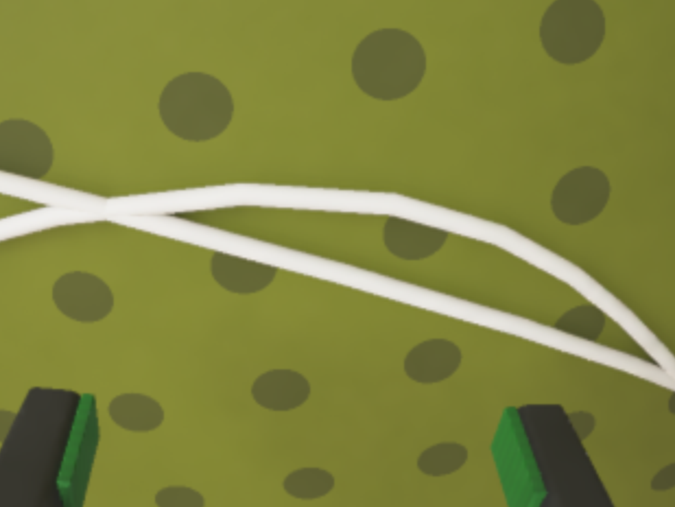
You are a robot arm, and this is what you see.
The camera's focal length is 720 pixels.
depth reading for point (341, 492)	17.1 cm
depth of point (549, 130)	12.3 cm
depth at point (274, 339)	14.2 cm
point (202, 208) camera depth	12.1 cm
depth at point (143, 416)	15.1 cm
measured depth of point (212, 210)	12.5 cm
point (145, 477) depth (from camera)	16.3 cm
